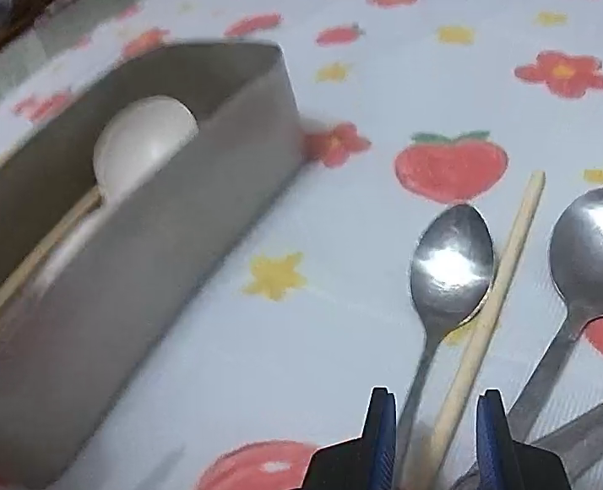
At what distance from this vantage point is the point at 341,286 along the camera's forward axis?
18.8 cm

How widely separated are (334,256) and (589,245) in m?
0.094

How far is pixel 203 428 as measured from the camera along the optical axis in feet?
0.534

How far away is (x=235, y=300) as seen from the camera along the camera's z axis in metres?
0.198

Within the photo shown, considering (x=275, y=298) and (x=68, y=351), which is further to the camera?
(x=275, y=298)

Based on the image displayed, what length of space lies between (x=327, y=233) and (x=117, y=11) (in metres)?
0.599

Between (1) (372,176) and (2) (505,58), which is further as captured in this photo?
(2) (505,58)

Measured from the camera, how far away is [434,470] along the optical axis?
13.1 centimetres

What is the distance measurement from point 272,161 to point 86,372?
0.116 meters

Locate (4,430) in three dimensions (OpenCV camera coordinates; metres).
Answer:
(-0.100, 0.055, 0.142)

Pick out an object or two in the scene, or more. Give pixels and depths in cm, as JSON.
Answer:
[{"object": "pale chopstick", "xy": [498, 293], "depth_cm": 16.7}]

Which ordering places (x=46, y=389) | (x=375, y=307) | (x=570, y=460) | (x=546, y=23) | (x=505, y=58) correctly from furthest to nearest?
1. (x=546, y=23)
2. (x=505, y=58)
3. (x=375, y=307)
4. (x=46, y=389)
5. (x=570, y=460)

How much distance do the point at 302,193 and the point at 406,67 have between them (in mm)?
121

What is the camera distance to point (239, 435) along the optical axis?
0.158 metres

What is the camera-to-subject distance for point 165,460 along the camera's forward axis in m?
0.158

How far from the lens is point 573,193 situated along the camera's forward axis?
190 millimetres

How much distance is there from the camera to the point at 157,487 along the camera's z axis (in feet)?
0.500

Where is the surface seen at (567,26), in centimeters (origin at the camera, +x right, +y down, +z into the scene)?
(17.1, -15.4, 29.9)
